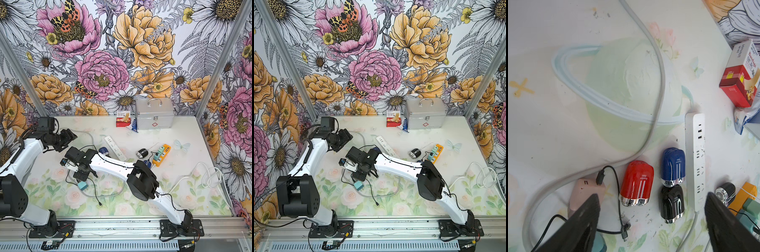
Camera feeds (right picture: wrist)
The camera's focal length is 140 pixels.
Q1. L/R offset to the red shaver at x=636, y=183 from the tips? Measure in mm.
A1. Maybe 29 millimetres to the left.

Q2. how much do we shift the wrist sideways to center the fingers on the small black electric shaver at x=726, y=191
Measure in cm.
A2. 20.7 centimetres to the right or so.

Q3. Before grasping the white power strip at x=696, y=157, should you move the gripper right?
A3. Yes

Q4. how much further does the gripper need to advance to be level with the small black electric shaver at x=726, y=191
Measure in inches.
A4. The small black electric shaver at x=726, y=191 is 8.4 inches ahead.

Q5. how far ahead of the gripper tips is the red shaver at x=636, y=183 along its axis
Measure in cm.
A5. 10.6 centimetres ahead.

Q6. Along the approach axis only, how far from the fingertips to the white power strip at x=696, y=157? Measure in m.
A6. Looks like 0.190 metres.

